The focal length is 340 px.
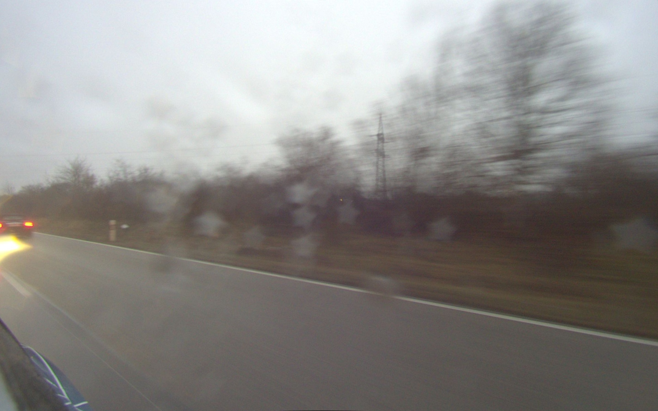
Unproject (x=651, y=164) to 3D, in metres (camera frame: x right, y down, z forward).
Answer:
(7.10, -0.84, 7.42)

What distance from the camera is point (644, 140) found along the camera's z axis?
27.2 ft

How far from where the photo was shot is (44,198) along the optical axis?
47.1m

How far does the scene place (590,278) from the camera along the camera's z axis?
6552mm

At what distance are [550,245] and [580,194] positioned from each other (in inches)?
62.2

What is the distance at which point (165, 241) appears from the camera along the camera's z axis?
1783 centimetres

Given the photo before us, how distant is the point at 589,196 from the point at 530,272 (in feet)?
8.15

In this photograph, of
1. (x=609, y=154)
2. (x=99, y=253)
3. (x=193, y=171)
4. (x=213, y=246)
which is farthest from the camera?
(x=193, y=171)

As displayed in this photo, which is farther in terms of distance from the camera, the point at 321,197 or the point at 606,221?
the point at 321,197

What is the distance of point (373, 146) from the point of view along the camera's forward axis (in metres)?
12.7

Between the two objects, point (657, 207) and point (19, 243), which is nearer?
point (657, 207)

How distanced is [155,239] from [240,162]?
630cm

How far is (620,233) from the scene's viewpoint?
7290 mm

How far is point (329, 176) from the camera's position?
497 inches

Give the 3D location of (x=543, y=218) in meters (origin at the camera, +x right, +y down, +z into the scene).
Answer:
(5.29, 0.32, 8.23)

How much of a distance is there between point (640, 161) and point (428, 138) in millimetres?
5623

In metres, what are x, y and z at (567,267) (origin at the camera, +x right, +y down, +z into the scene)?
(5.04, 1.26, 7.07)

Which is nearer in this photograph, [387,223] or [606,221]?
[606,221]

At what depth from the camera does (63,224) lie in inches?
1419

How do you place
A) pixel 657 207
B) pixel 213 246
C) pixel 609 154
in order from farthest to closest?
pixel 213 246 → pixel 609 154 → pixel 657 207

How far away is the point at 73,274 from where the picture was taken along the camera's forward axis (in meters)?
8.30

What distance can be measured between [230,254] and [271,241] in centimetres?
165

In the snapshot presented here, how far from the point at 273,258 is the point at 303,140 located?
7517 millimetres
